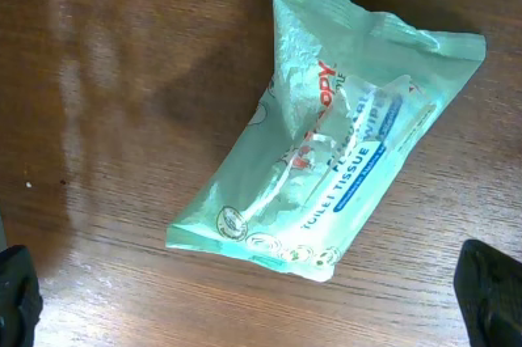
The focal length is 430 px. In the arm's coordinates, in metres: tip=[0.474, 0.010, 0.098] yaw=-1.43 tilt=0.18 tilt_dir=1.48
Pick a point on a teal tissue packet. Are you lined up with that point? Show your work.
Teal tissue packet: pixel (371, 75)
Where the gripper would land: (280, 127)
Offset right in the image ≈ 0.031 m
Offset up in the image ≈ 0.024 m
Image right, in the arm's axes = (cos(yaw), sin(yaw)) = (cos(-1.43), sin(-1.43)) = (0.140, -0.990)
Image up, in the arm's axes = (-sin(yaw), cos(yaw)) = (0.990, 0.140)
Move = offset right × image right + offset up × image up = 0.031 × (0.140, -0.990) + 0.024 × (0.990, 0.140) = (0.028, -0.027) m
Goal = tip + move = (0.474, 0.010) + (0.028, -0.027) = (0.502, -0.017) m
Distance to move = √(0.028² + (-0.027)²) = 0.039 m
Lined up (within 0.02 m)? 0.039 ≥ 0.02, so no
